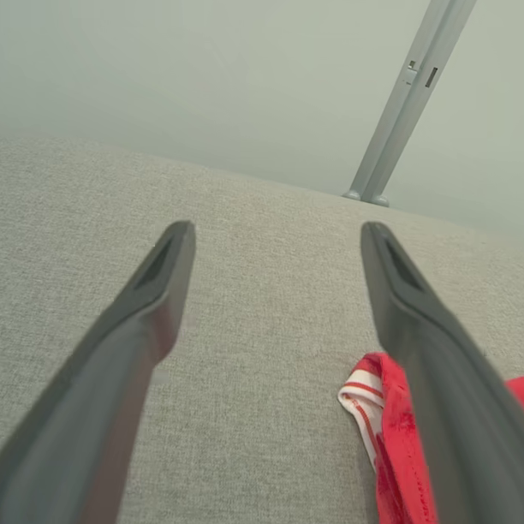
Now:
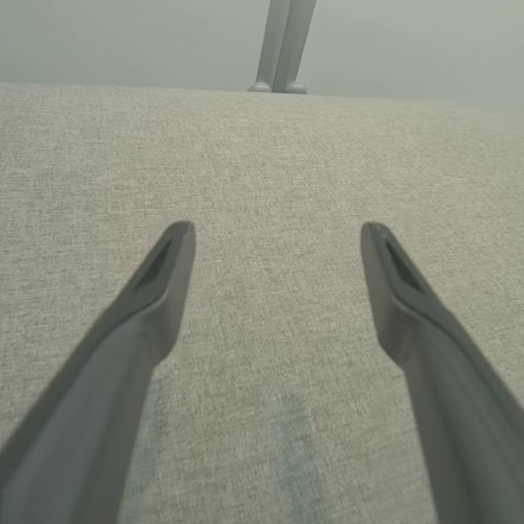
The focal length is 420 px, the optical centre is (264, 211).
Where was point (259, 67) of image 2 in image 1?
[354, 180]
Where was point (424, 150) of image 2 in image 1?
[472, 263]
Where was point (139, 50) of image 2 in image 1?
[267, 152]
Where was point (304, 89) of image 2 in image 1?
[387, 203]
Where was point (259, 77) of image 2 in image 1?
[353, 187]
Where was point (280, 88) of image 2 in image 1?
[368, 199]
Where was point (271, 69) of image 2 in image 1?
[363, 183]
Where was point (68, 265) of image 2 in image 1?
[251, 273]
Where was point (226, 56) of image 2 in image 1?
[329, 168]
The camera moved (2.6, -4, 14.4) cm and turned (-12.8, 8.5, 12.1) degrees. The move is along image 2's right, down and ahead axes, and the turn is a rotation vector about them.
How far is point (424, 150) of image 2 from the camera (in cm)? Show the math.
In image 1: (472, 263)
Lens distortion: small
With the camera's turn undone = (472, 263) rotated by (12.8, -8.5, -12.1) degrees = (397, 133)
Shift in x = 397 - 424 = -27 px
Pixels from centre = 397 - 264 = 133 px
Depth = (focal length * move right - pixels from centre * move ahead) / shift = (420 * 2.6 - 133 * 14.4) / (-27) = (1092 - 1915.2) / (-27) = -823.2 / (-27) = 30.5 cm
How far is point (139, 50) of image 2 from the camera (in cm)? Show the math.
In image 1: (267, 152)
Lens distortion: small
With the camera's turn undone = (267, 152) rotated by (12.8, -8.5, -12.1) degrees = (179, 58)
Shift in x = 179 - 139 = 40 px
Pixels from centre = 179 - 264 = -85 px
Depth = (focal length * move right - pixels from centre * move ahead) / shift = (420 * 2.6 - (-85) * 14.4) / 40 = (1092 - (-1224)) / 40 = 2316 / 40 = 57.9 cm
